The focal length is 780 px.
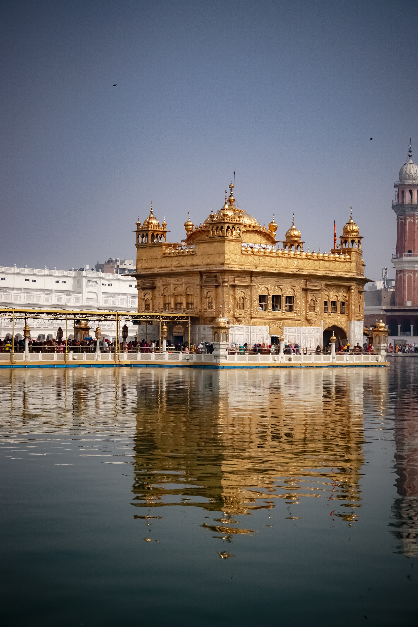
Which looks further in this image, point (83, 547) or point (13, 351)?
point (13, 351)

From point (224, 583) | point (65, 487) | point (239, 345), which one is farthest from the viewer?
point (239, 345)

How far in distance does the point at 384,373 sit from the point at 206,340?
11159 mm

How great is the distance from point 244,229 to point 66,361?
1731cm

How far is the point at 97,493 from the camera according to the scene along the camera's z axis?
1014cm

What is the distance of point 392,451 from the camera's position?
45.9 ft

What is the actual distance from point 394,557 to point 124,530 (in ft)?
9.37

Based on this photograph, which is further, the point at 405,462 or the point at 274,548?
the point at 405,462

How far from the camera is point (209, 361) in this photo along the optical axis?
4212 centimetres

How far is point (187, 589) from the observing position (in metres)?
6.82

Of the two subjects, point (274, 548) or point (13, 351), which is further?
point (13, 351)

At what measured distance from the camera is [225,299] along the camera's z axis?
47.1 metres

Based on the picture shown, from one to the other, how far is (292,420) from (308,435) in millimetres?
2540

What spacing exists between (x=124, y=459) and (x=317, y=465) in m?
3.06

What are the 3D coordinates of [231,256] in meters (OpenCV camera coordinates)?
(1.36, -3.43, 47.38)

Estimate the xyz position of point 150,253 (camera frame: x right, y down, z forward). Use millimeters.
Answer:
(-3915, -3999, 52312)

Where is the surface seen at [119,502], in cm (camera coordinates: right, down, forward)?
(-110, 233, 965)

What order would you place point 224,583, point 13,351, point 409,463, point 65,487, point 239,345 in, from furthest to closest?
point 239,345, point 13,351, point 409,463, point 65,487, point 224,583

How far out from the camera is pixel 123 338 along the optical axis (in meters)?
49.3

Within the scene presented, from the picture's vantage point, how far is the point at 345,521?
894 centimetres

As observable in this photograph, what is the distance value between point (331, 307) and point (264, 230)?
22.6 ft

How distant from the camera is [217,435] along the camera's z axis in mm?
15617

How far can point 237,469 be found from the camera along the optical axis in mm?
11922
